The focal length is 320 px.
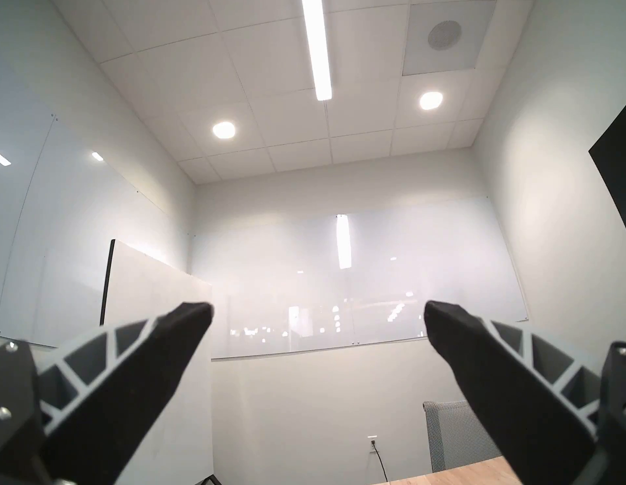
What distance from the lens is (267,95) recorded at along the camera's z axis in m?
2.418

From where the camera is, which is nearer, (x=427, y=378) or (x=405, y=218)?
(x=427, y=378)

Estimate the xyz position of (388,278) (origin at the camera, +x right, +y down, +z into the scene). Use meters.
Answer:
(0.682, 0.332, 2.852)

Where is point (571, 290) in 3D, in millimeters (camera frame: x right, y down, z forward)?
(1751, 346, 1945)

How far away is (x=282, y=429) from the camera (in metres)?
2.519

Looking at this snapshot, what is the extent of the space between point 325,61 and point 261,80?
55.3cm

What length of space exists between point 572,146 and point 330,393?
248.9cm

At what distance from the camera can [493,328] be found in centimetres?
7.7

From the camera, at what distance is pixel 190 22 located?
178.7 centimetres

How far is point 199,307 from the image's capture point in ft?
0.319

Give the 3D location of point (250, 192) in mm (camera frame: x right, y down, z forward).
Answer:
(-664, -527, 3369)

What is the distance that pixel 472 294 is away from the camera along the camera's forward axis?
2.698 meters

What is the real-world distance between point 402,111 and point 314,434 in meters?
2.806

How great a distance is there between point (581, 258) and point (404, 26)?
6.269 feet

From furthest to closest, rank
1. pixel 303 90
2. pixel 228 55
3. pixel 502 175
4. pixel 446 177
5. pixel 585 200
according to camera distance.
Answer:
pixel 446 177, pixel 502 175, pixel 303 90, pixel 228 55, pixel 585 200

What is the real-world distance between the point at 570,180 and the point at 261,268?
2541 millimetres

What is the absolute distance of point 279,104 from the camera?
251.6cm

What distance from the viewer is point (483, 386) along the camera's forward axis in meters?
0.076

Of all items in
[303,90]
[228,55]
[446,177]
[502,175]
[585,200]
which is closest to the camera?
[585,200]

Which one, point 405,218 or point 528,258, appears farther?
point 405,218

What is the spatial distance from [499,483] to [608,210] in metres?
1.671

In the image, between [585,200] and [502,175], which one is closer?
[585,200]

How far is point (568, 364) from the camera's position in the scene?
63 mm
